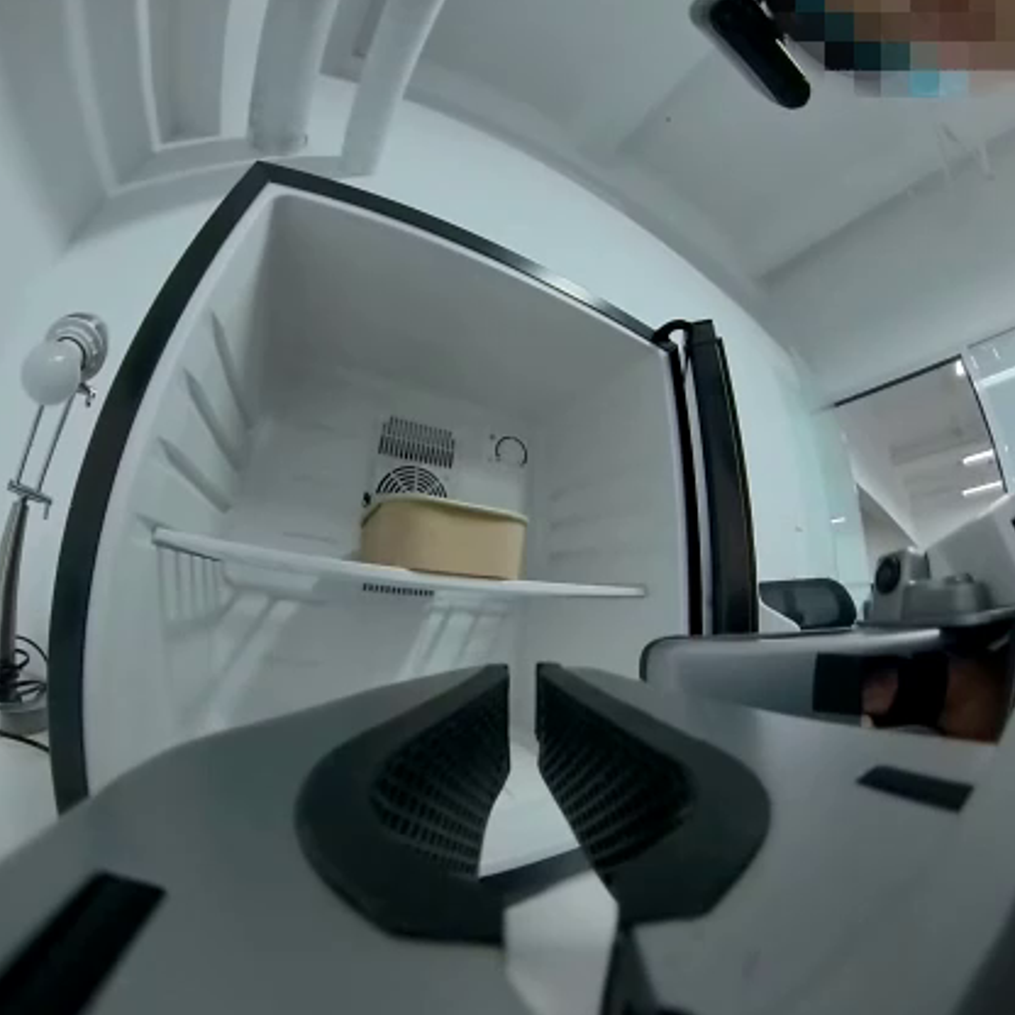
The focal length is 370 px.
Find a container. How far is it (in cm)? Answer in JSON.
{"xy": [406, 530], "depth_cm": 22.5}
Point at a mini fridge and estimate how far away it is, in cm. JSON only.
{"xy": [337, 347], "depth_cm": 35.4}
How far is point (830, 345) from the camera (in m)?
1.90
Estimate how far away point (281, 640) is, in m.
0.30
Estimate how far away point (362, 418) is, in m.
0.40
